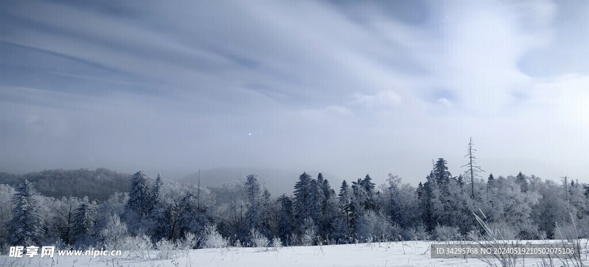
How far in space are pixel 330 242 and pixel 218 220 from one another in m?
16.0

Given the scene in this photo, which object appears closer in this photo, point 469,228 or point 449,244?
point 449,244

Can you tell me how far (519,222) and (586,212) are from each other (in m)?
17.9

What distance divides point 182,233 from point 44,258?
38.0 meters

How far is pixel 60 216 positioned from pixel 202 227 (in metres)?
30.7

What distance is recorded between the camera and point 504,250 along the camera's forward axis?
408 cm

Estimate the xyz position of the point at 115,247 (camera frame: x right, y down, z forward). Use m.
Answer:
(-7.64, 4.87, 14.42)

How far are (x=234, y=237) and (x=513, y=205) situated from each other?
3603 cm

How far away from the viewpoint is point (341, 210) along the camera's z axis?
52062mm

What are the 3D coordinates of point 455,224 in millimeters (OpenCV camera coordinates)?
(19896, 11171, 41688)

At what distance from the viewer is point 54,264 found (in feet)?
33.6

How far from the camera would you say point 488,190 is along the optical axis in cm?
4553

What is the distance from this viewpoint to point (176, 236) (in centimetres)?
4581

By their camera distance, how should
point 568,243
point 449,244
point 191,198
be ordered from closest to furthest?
1. point 568,243
2. point 449,244
3. point 191,198

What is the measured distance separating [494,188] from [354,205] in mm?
18477

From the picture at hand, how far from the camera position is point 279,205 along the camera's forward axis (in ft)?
186

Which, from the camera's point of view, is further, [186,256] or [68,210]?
[68,210]

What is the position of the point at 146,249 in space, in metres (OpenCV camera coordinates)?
(-5.67, 4.45, 12.98)

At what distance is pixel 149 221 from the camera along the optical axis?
42.8m

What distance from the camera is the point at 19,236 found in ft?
128

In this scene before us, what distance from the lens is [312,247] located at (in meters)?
15.3

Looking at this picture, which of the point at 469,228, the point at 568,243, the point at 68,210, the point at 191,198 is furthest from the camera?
the point at 68,210

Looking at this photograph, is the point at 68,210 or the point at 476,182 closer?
the point at 476,182
